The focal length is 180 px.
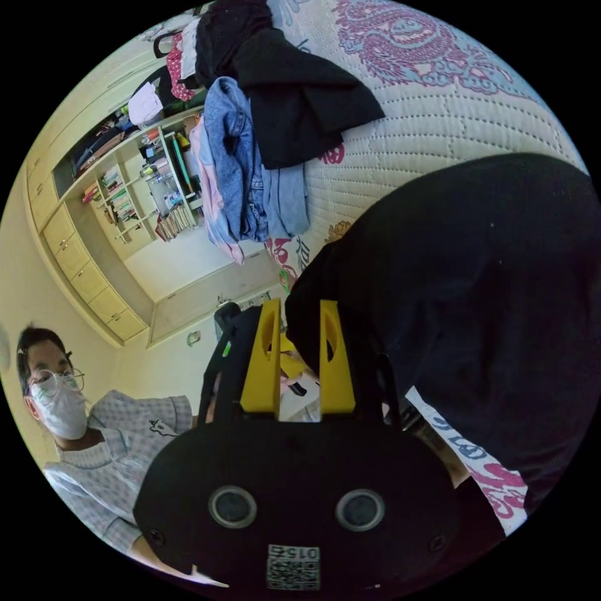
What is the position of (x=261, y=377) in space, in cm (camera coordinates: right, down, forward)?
(-1.7, 3.0, 7.0)

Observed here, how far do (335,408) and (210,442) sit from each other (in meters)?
0.045

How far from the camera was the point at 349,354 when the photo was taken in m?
0.080

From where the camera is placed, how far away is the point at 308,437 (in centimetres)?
4.5

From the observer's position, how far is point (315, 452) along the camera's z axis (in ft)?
0.137

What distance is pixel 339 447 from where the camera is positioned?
0.139 ft

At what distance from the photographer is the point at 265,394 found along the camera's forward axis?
0.064 m

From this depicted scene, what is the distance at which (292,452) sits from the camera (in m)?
0.042

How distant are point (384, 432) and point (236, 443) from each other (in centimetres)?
4.7

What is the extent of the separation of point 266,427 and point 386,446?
0.126ft

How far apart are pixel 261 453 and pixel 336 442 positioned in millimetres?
23

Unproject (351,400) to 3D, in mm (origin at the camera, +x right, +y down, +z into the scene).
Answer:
(19, 37, 62)

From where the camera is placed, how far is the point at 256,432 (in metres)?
0.046

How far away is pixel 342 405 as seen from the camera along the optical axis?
6.0cm

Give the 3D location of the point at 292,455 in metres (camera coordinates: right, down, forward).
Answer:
(-0.003, 0.043, 0.041)

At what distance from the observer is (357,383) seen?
2.66 inches
